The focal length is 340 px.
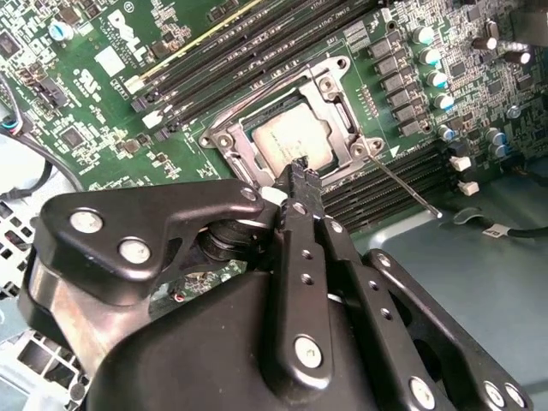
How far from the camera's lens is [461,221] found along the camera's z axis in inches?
8.59

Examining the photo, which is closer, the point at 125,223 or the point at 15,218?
the point at 125,223

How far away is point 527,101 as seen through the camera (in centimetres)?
20.4

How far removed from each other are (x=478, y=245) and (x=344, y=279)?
0.481 feet

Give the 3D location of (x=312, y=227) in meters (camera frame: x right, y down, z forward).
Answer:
(0.014, 0.008, 0.116)

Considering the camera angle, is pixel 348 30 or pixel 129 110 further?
pixel 129 110

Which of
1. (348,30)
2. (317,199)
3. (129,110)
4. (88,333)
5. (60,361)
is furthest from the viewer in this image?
(60,361)

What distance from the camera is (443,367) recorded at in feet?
0.31

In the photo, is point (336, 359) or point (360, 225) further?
point (360, 225)

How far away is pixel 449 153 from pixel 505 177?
0.05 metres

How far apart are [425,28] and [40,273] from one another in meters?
0.20

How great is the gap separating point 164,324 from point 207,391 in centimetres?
1.5

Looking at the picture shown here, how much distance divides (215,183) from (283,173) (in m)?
0.06

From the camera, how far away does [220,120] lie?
0.21 m

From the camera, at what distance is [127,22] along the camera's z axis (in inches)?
7.22

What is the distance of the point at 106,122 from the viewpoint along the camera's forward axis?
0.691ft

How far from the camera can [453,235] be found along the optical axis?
21.8cm

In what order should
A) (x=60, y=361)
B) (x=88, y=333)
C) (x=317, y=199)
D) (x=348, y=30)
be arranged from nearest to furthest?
(x=88, y=333)
(x=317, y=199)
(x=348, y=30)
(x=60, y=361)

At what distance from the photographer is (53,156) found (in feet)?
0.71

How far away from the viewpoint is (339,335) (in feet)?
0.26

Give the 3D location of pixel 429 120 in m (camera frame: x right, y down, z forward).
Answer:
(0.098, -0.052, 0.210)

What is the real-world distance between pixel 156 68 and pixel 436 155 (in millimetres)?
180

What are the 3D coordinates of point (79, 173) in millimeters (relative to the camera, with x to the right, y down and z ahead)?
(-132, -21, 228)
